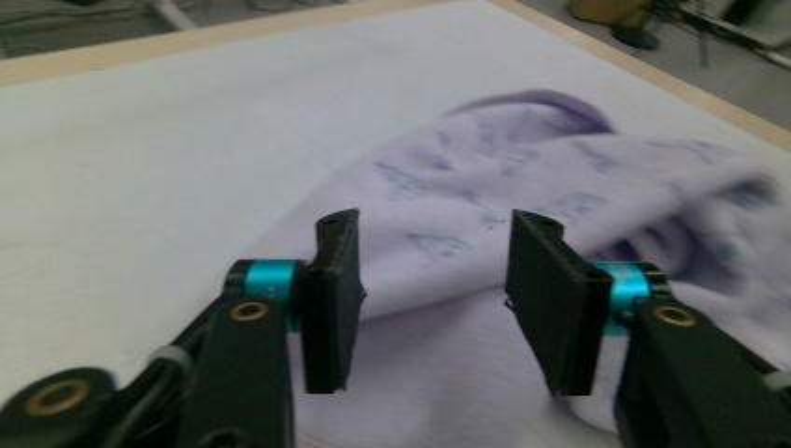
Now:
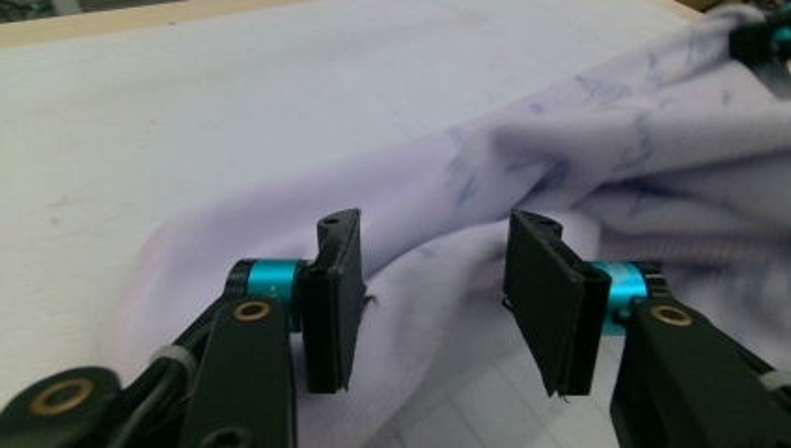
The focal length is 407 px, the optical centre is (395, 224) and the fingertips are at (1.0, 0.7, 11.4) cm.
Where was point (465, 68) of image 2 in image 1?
[386, 102]
